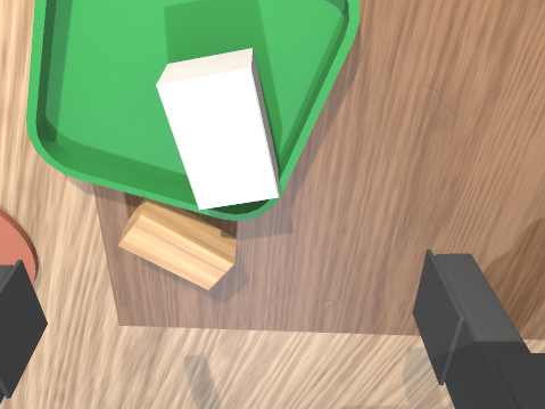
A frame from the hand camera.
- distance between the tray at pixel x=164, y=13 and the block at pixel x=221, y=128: 48 millimetres
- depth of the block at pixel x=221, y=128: 166 millimetres
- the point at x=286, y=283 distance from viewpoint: 254 millimetres
